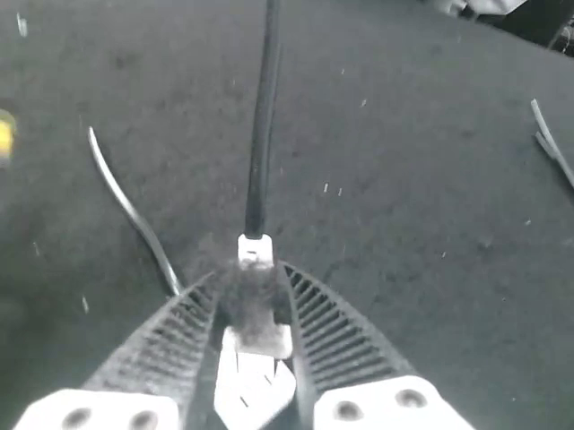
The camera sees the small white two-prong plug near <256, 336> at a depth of 4.8 inches.
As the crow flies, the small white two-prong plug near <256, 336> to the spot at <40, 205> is 5.9 inches.
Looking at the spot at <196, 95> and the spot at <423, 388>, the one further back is the spot at <196, 95>.
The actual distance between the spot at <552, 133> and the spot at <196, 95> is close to 9.4 inches.
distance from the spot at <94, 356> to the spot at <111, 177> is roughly 3.7 inches
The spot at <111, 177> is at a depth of 8.7 inches.
